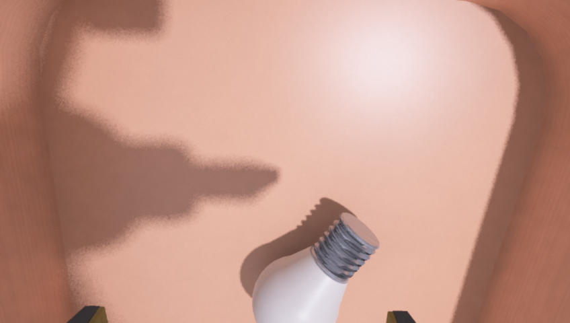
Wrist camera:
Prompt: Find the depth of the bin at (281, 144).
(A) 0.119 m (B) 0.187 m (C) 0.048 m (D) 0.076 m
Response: B

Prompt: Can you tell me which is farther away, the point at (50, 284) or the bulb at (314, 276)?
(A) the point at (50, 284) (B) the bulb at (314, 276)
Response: A

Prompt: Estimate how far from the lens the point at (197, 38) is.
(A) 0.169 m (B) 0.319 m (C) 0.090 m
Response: A

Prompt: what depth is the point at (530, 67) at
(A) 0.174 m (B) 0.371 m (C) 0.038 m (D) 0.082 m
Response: A

